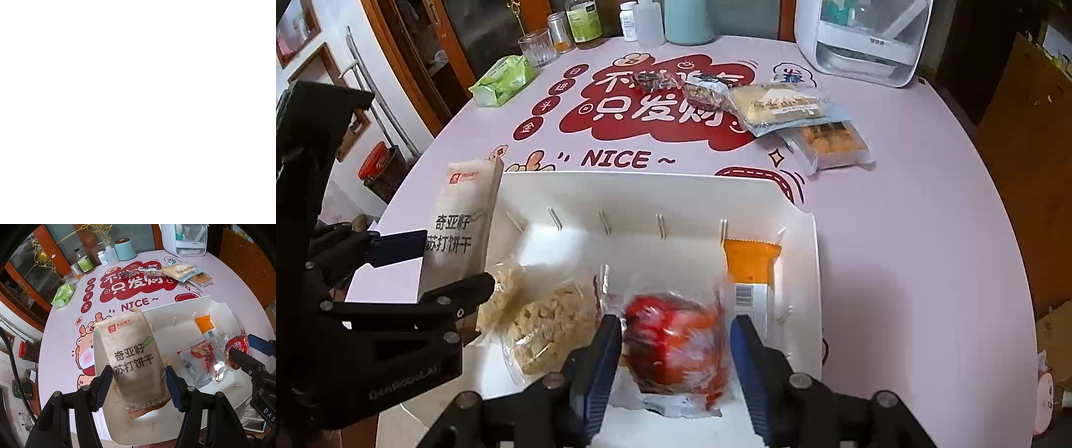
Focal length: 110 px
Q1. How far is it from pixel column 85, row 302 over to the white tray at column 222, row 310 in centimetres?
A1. Straight line: 47.9 cm.

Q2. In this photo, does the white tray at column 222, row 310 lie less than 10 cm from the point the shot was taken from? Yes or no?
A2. No

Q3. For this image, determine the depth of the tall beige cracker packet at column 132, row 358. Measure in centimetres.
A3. Maybe 11.1 cm.

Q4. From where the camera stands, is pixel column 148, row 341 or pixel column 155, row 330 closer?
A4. Pixel column 148, row 341 is closer.

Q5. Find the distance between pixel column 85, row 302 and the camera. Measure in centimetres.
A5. That's 39.0 cm.

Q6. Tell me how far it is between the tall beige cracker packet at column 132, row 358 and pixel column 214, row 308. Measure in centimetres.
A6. Roughly 25.3 cm in a straight line.

